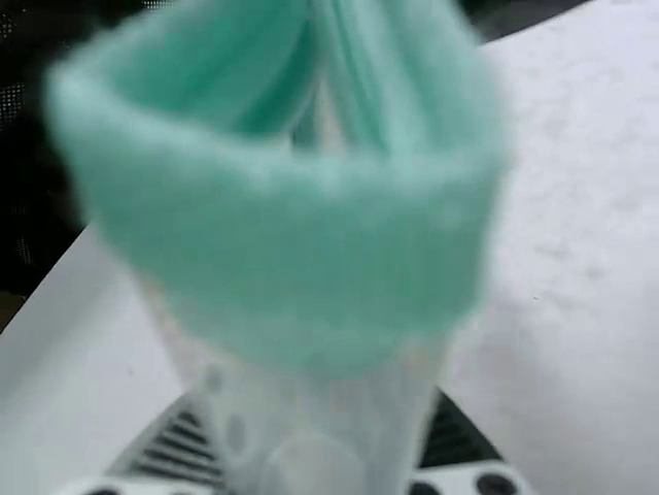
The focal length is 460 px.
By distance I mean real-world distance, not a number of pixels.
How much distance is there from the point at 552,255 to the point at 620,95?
0.096m

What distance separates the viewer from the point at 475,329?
0.225 m

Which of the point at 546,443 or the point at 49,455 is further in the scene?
the point at 49,455

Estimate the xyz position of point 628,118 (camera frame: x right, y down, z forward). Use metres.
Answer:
(0.151, -0.068, 0.235)

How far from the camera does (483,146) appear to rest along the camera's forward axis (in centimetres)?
21.2

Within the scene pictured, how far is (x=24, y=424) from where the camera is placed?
1.229ft

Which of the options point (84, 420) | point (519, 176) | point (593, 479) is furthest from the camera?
point (84, 420)

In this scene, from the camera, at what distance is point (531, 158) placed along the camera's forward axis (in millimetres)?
253

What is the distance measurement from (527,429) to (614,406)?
1.35 inches

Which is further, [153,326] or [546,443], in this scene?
[153,326]

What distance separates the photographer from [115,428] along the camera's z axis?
32.0 centimetres

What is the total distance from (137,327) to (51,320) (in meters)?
0.126

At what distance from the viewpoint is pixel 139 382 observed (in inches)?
12.89

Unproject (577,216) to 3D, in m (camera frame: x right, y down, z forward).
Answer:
(0.120, -0.018, 0.226)

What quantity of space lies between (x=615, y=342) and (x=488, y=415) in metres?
0.061

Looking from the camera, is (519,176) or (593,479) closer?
(593,479)

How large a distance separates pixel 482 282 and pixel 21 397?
390 millimetres

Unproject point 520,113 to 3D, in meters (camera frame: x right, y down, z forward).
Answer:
(0.110, -0.080, 0.269)

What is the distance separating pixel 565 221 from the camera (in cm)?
22.8

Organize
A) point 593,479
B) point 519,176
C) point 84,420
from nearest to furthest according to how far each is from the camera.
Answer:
1. point 593,479
2. point 519,176
3. point 84,420

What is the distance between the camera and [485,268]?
226 mm

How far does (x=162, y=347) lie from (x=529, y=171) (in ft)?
0.825

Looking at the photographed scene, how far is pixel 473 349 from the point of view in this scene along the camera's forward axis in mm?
222
